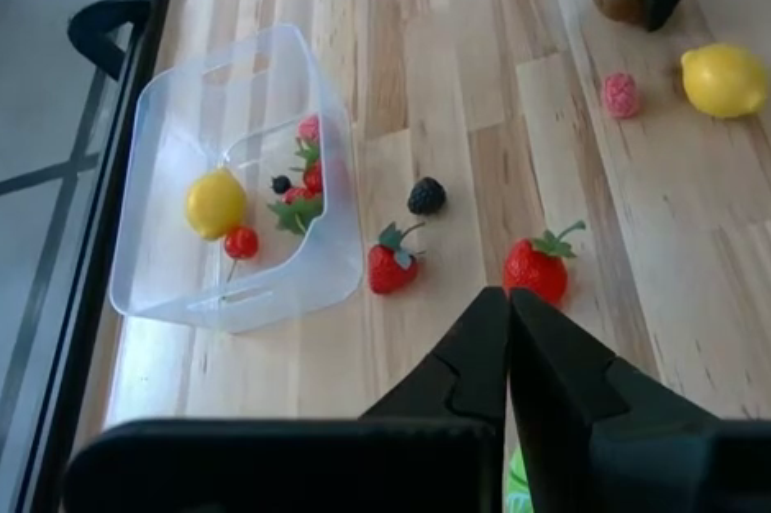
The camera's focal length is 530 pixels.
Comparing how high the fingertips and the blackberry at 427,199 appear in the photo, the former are lower.
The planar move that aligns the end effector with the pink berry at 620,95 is 0.09 m to the right and 0.02 m up.
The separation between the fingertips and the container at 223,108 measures 0.44 m.
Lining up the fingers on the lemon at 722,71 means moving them 0.14 m to the right and 0.03 m up.
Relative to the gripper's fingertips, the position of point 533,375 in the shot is lower.
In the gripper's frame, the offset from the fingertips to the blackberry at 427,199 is 0.04 m to the left, 0.05 m down and 0.24 m forward.
